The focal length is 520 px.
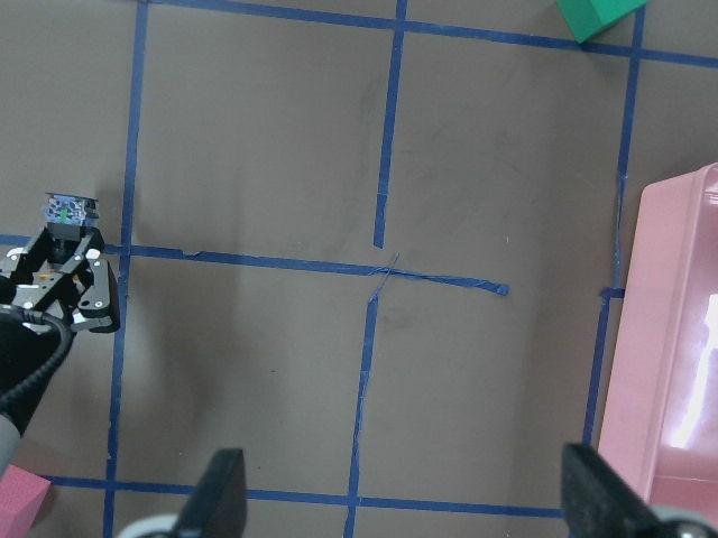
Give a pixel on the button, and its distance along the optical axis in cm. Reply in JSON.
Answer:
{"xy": [70, 209], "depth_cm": 43.6}

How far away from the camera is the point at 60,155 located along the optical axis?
1.614ft

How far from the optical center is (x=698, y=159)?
518 millimetres

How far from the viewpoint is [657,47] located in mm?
507

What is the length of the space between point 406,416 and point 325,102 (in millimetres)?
319

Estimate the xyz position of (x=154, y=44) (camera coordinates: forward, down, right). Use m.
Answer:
(0.487, -0.213, -0.193)

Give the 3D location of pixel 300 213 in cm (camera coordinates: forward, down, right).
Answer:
(50.5, -5.6, -5.8)

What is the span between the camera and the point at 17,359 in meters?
0.349

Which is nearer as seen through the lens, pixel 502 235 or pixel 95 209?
pixel 95 209

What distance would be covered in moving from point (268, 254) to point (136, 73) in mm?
210

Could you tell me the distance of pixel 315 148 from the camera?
0.501 metres

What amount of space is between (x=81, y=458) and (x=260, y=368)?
0.200 metres

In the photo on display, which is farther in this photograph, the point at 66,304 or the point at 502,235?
the point at 502,235

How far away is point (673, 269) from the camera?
0.445 metres

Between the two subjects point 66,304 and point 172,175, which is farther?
point 172,175

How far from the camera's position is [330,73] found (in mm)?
496

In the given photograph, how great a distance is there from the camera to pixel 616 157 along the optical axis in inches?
20.22

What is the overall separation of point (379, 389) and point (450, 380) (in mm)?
72
